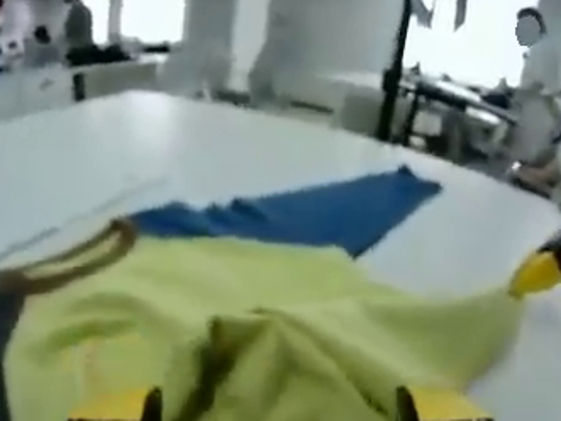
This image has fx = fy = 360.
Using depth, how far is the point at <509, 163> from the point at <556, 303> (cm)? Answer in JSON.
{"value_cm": 185.9}
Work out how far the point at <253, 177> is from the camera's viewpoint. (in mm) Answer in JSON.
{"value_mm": 481}
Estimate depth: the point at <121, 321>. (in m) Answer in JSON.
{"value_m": 0.211}
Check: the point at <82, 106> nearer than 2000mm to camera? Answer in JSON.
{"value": true}
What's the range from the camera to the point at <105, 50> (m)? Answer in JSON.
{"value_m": 2.368}
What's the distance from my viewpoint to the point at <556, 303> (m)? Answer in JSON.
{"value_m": 0.294}
